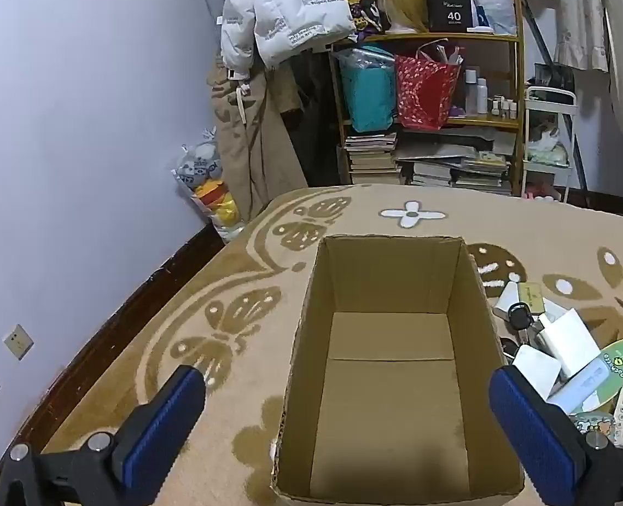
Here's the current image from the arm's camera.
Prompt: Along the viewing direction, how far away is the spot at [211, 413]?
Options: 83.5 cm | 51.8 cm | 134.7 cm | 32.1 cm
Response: 32.1 cm

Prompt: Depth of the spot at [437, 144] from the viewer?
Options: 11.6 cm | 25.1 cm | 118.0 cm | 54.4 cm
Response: 118.0 cm

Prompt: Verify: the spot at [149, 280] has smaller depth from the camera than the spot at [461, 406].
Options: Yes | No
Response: No

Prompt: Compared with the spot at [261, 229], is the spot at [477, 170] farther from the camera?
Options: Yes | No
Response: Yes

